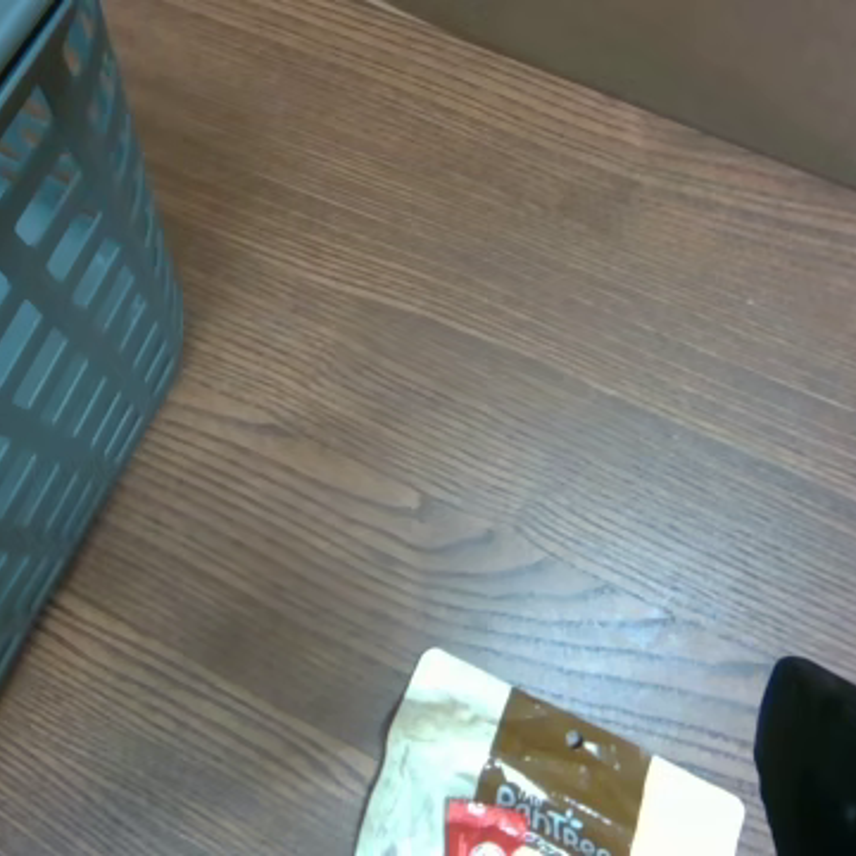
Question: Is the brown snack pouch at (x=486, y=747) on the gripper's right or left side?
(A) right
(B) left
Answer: (A)

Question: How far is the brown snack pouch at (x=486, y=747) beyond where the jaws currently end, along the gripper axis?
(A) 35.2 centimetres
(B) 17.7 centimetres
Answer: (B)

